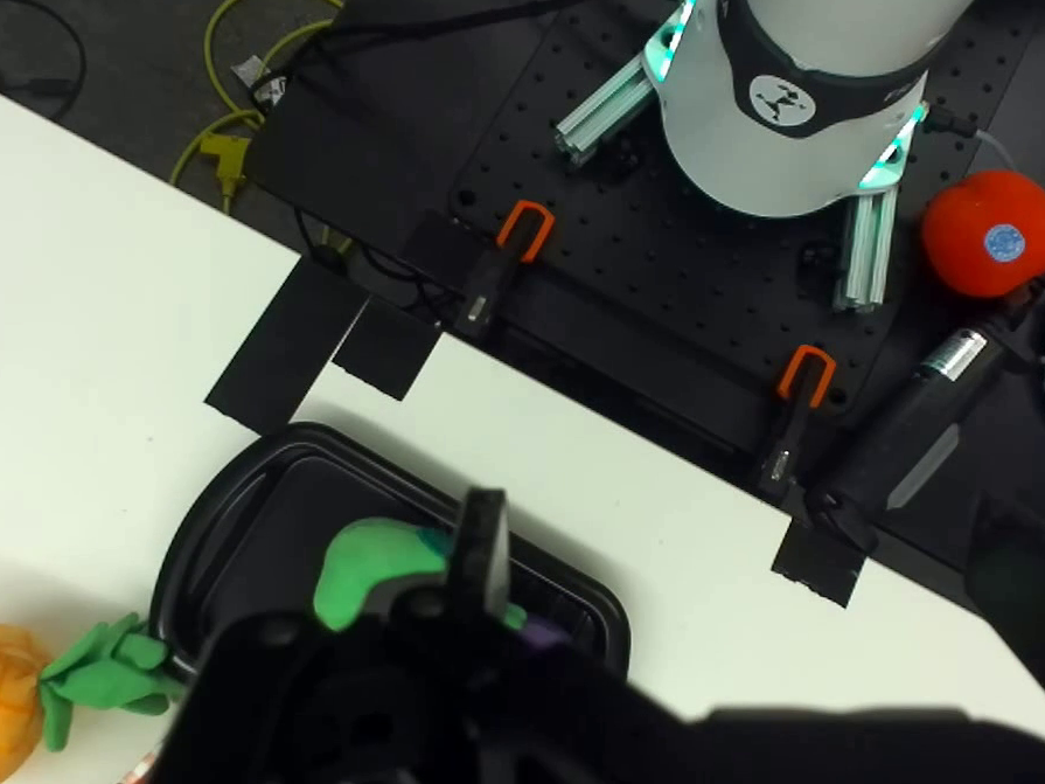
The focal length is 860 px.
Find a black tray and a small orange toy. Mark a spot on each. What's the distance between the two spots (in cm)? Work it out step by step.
Black tray: at (302, 484), depth ≈ 50.3 cm
Small orange toy: at (993, 221), depth ≈ 54.7 cm
Offset across the image ≈ 45.7 cm
Depth offset = 54.7 - 50.3 = 4.4 cm
Distance = √(offset across the image² + depth offset²) = √(45.7² + 4.4²) = 45.9 cm
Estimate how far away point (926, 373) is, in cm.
56.6
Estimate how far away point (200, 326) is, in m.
0.520
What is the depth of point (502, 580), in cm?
14.3
